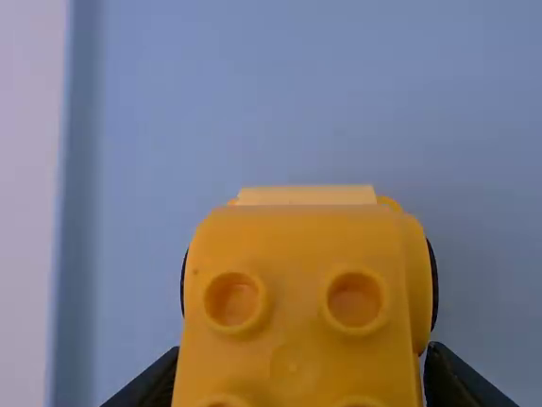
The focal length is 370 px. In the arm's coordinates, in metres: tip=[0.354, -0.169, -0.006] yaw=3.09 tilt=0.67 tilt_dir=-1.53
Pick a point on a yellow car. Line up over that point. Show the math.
Yellow car: pixel (302, 283)
Going straight down, the gripper lands at: (306, 366)
Gap right in the image ≈ 0.002 m
Gap up in the image ≈ 0.019 m
Image right, in the arm's axes = (cos(yaw), sin(yaw)) = (cos(3.09), sin(3.09)) = (-0.999, 0.052)
Image up, in the arm's axes = (-sin(yaw), cos(yaw)) = (-0.052, -0.999)
Move = gap right * image right + gap up * image up = 0.002 * (-0.999, 0.052) + 0.019 * (-0.052, -0.999) = (-0.003, -0.019) m
New position = tip + move = (0.354, -0.169) + (-0.003, -0.019) = (0.351, -0.188) m
Length of the move = sqrt((-0.003)^2 + (-0.019)^2) = 0.019 m
Lined up before moving (within 0.02 m)? 0.019 < 0.02, so yes
